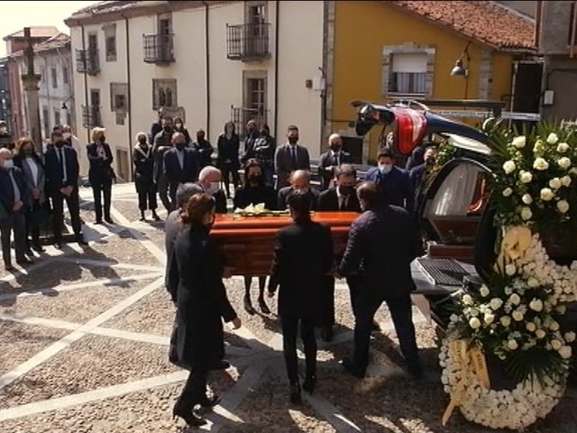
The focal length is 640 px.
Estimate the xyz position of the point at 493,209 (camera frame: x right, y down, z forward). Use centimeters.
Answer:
(155, -5, 496)

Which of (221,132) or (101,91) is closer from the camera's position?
(221,132)

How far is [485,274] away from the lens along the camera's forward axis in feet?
16.4

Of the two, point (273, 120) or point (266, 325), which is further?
point (273, 120)

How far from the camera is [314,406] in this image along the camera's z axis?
16.4 feet

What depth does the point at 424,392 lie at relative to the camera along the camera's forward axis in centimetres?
527

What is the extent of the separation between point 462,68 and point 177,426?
12.7 meters

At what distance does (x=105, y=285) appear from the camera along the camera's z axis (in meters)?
7.71

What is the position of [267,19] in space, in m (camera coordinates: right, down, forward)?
(-0.63, -5.79, 18.85)

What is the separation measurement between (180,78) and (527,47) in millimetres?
11807

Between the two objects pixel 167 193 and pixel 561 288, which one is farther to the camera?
pixel 167 193

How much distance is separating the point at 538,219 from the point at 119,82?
24191 millimetres

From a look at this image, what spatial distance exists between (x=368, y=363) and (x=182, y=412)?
5.88 feet

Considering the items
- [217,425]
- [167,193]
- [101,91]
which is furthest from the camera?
[101,91]

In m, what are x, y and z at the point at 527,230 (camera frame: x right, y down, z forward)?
(1.71, 0.10, 4.68)

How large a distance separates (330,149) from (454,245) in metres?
4.11

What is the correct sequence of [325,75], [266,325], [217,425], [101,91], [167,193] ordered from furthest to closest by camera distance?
1. [101,91]
2. [325,75]
3. [167,193]
4. [266,325]
5. [217,425]

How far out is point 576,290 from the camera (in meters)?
4.78

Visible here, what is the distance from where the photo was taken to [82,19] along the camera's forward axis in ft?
91.2

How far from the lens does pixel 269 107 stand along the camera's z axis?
1950cm

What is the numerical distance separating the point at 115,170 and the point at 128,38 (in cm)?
639

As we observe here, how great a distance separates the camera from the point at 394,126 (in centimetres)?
530

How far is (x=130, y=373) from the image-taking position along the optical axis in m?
5.45
